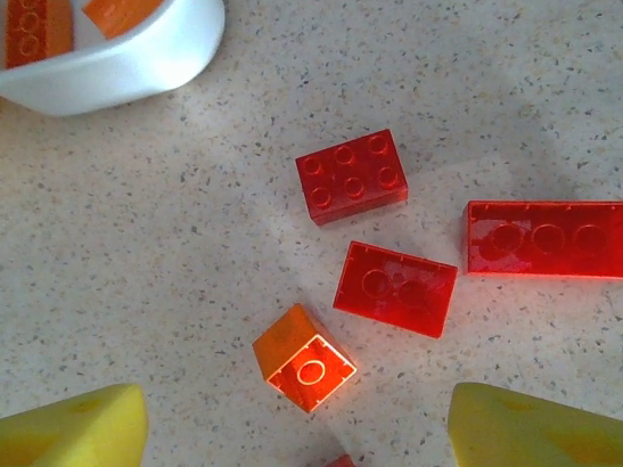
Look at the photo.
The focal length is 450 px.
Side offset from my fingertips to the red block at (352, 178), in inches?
Right 1.1 in.

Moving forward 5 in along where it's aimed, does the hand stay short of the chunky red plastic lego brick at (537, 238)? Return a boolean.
False

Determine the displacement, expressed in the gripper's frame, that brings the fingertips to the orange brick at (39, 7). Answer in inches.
Left 6.2 in; up 3.2 in; forward 9.4 in.

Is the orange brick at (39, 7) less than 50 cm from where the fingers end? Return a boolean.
True

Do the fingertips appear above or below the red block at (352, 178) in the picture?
Below.

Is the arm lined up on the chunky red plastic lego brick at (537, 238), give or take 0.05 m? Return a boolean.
False

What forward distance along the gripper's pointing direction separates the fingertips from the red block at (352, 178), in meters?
0.131 m.

